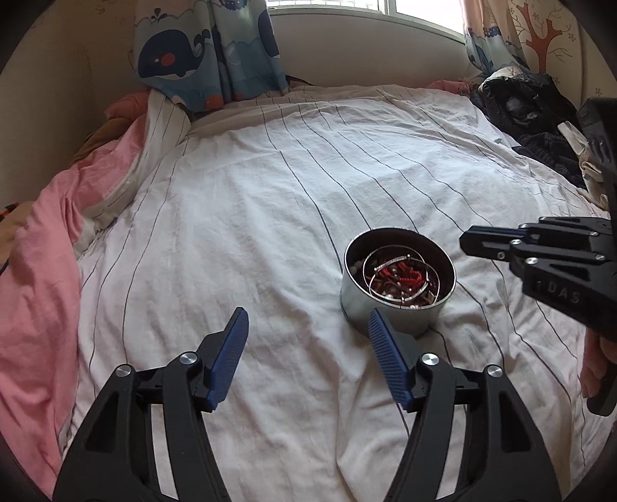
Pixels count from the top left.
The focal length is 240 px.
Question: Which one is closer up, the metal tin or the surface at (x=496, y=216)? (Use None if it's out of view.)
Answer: The metal tin.

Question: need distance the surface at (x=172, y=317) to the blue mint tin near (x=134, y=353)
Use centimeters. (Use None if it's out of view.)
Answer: None

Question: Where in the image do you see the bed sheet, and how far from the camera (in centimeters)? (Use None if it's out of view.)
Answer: (x=269, y=216), 28.4 centimetres

